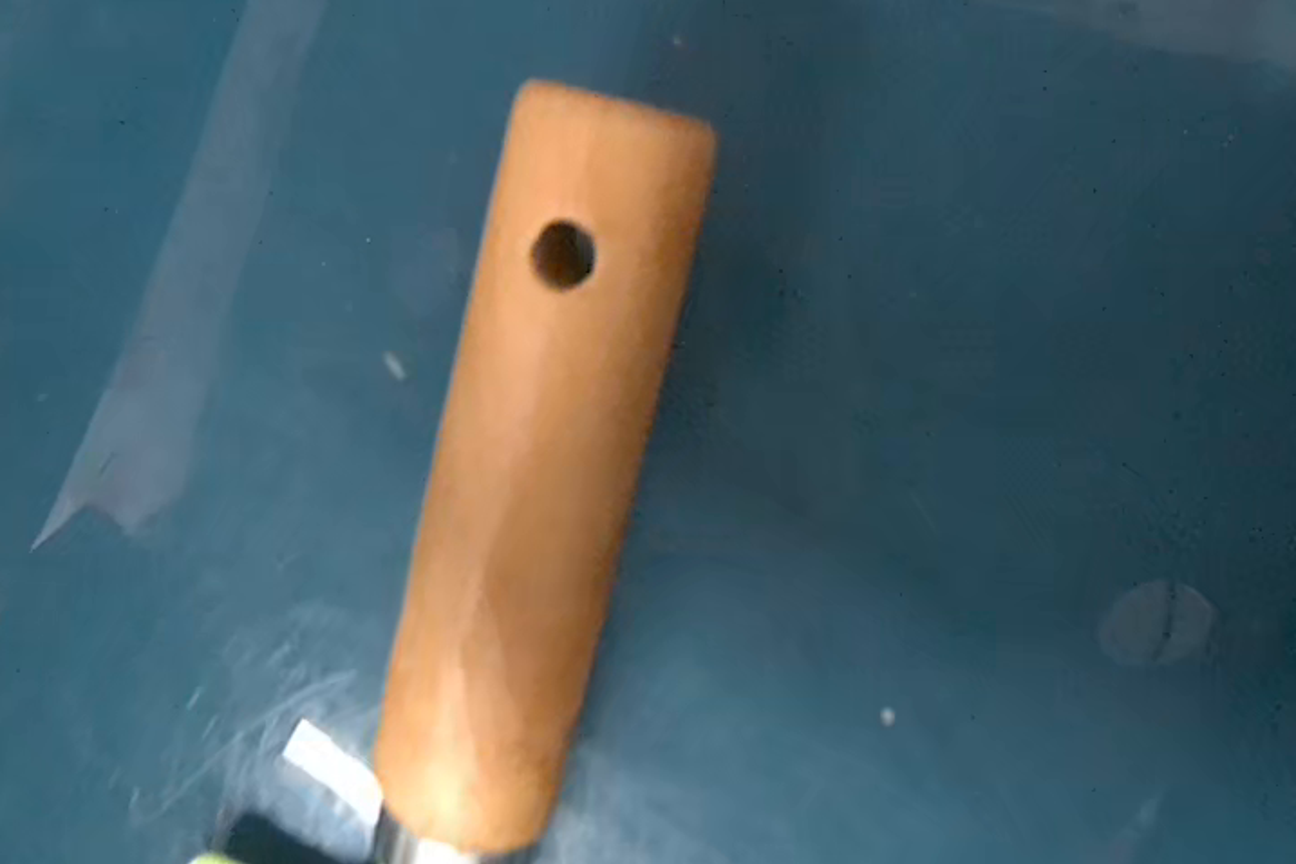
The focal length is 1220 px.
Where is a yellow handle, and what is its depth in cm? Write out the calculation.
Pixel: (602, 167)
Edges: (442, 843), (622, 102)
Apparent span = √((622 - 442)² + (843 - 102)²) = 763 px
Physical span ≈ 8.0 cm
Depth = focal length · physical span / apparent span = 1220 · 8.0 / 763 = 12.8 cm
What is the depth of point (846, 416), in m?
0.15
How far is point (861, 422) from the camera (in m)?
0.15
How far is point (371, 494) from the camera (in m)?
0.16
